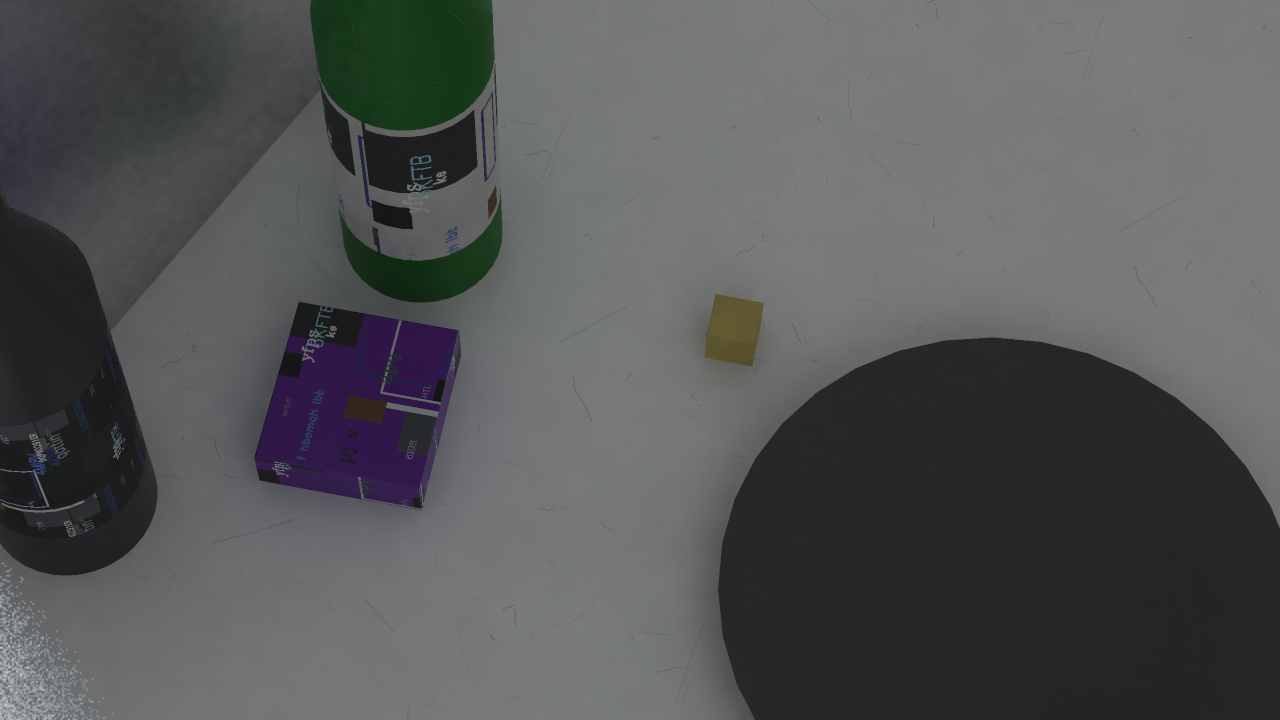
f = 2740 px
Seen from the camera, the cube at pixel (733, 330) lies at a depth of 1.26 m.
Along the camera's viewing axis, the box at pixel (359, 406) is 1.23 m out.
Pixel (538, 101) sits 1.34 m from the camera.
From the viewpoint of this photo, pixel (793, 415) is 1.24 m away.
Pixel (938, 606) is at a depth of 1.22 m.
